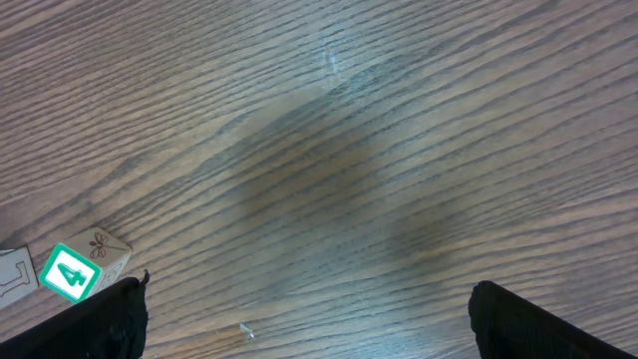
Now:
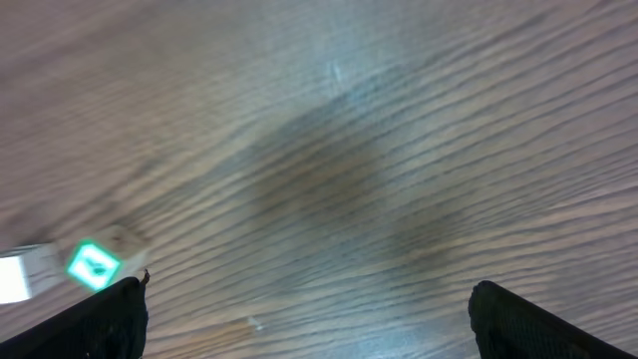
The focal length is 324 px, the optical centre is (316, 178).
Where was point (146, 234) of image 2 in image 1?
[128, 238]
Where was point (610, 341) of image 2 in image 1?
[615, 344]
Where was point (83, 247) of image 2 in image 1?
[60, 253]
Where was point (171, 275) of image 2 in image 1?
[157, 281]
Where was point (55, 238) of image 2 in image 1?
[29, 243]
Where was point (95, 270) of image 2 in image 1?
[72, 278]
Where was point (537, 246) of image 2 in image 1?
[544, 248]
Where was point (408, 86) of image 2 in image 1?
[409, 77]
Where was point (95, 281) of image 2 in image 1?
[73, 290]
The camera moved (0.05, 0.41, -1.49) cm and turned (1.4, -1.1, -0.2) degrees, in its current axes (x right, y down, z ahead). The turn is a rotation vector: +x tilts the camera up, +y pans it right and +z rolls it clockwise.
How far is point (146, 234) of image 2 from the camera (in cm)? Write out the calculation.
Match in image 1: (128, 238)
Lens distortion: small
Corrected for the turn = (128, 238) rotated by (-1.4, 1.1, 0.2) degrees = (135, 245)
Disparity in x = 135 - 146 = -11 px
Pixels from centre = 135 - 316 = -181 px
Depth = (focal length × move right - pixels from centre × move ahead) / disparity = (324 × 0.05 - (-181) × (-1.49)) / (-11) = (16.2 - 269.69) / (-11) = -253.49 / (-11) = 23.0 cm
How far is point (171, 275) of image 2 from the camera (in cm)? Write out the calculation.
Match in image 1: (157, 281)
Lens distortion: small
Corrected for the turn = (157, 281) rotated by (-1.4, 1.1, 0.2) degrees = (163, 288)
Disparity in y = 288 - 275 = 13 px
Pixels from centre = 288 - 178 = 110 px
Depth = (focal length × move down - pixels from centre × move ahead) / disparity = (324 × 0.41 - 110 × (-1.49)) / 13 = (132.84 - (-163.9)) / 13 = 296.74 / 13 = 22.8 cm
